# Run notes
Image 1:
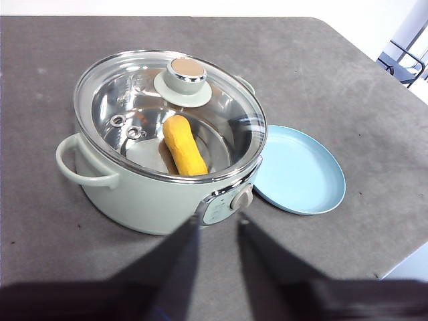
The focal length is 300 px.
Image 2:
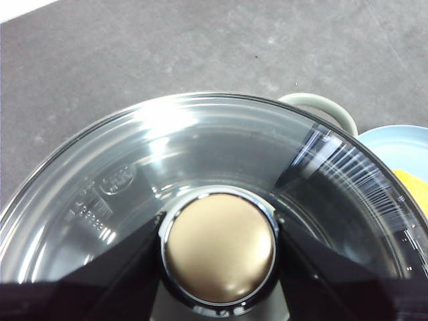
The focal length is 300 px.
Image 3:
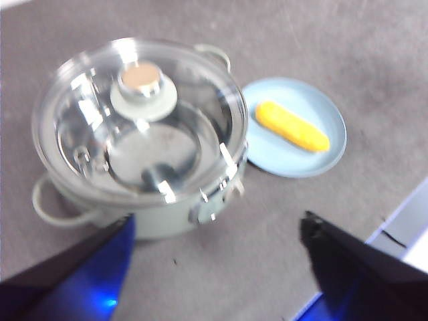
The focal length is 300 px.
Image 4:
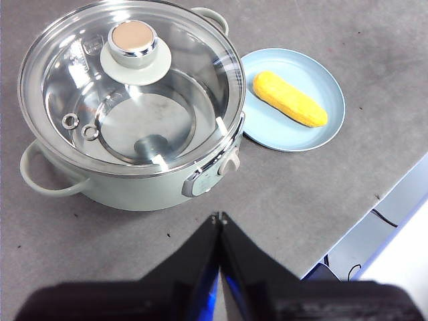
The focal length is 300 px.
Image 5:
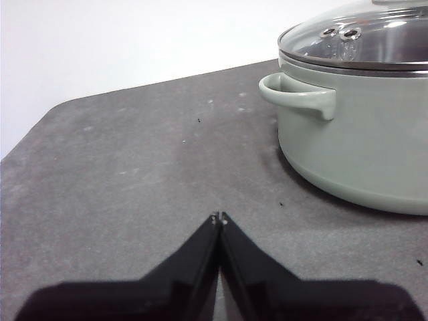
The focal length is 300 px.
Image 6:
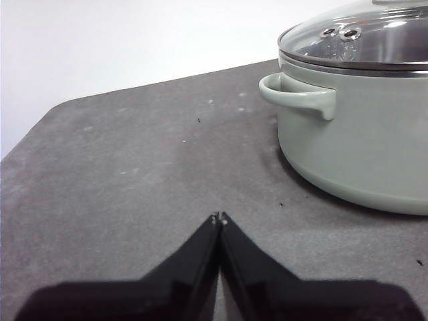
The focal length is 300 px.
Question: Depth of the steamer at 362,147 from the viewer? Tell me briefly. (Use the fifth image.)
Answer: That's 23.3 centimetres.

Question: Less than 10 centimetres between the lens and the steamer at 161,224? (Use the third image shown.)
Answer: No.

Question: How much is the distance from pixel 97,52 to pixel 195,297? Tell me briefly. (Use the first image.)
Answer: It's about 52.8 centimetres.

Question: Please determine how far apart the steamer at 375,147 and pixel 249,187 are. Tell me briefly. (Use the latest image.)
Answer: About 14.4 centimetres, straight-line.

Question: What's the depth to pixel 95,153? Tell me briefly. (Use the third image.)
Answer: 41.8 centimetres or so.

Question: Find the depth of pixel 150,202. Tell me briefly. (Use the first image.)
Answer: Looks like 33.4 centimetres.

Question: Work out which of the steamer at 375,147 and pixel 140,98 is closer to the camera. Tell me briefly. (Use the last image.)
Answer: The steamer at 375,147 is nearer.

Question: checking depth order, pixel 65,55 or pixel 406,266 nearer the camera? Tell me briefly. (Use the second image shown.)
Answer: I'd say pixel 406,266.

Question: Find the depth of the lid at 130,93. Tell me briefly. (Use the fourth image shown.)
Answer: It's about 45.7 centimetres away.

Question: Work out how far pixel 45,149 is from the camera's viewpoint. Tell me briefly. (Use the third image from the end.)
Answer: 29.9 centimetres or so.

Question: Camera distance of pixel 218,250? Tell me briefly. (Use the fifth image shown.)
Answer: It's roughly 11.5 centimetres from the lens.

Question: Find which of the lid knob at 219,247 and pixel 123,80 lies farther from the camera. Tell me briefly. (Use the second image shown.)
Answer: Pixel 123,80 is further.

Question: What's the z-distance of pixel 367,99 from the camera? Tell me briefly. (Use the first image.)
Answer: Approximately 82.1 centimetres.

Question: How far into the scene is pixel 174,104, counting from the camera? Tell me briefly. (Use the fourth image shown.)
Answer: It's roughly 45.7 centimetres from the lens.

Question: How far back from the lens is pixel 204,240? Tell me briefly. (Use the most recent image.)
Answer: 10.3 centimetres from the camera.

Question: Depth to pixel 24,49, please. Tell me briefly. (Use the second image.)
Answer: I'd estimate 43.6 centimetres.

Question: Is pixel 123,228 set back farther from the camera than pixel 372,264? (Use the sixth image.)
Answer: Yes.

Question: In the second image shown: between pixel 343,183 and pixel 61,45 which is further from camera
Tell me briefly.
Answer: Probably pixel 61,45.

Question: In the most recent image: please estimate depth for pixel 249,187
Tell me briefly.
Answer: That's 33.9 centimetres.

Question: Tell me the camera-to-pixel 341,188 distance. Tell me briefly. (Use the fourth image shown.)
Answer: Its depth is about 46.2 centimetres.

